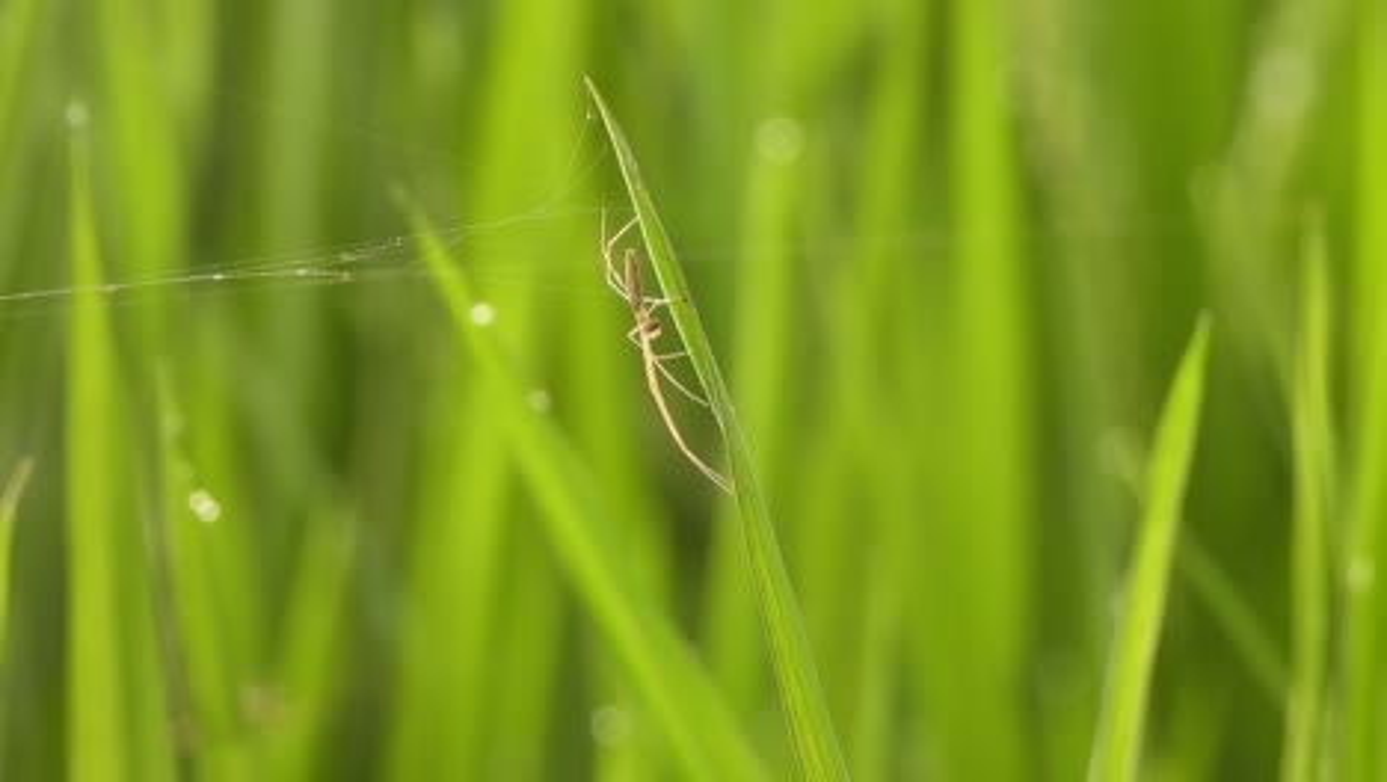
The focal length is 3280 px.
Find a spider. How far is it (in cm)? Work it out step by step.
Location: (647, 342)
Opposite edges: (603, 211), (724, 490)
Span in the image = sqrt((724 - 603)**2 + (490 - 211)**2) = 304 px
True span ~ 2.5 cm
Depth = focal length * true span / span in the image = 3280 * 2.5 / 304 = 27.0 cm
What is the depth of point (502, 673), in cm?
35.4
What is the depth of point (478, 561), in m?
0.351
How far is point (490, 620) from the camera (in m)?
0.352
